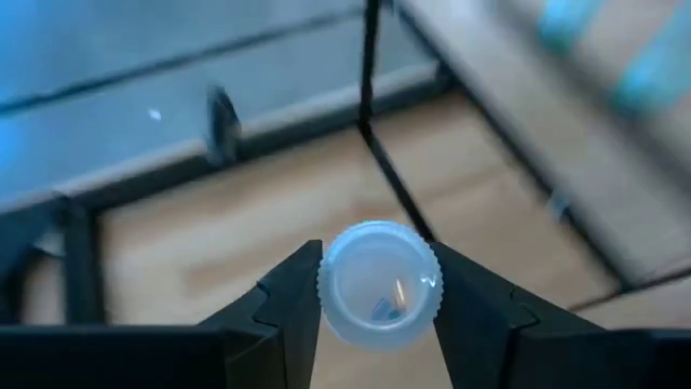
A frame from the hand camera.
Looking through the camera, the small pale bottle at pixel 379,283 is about 94 mm away.
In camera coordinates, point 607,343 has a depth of 41 mm.
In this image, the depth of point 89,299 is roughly 235 mm.
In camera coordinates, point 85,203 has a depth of 272 mm.
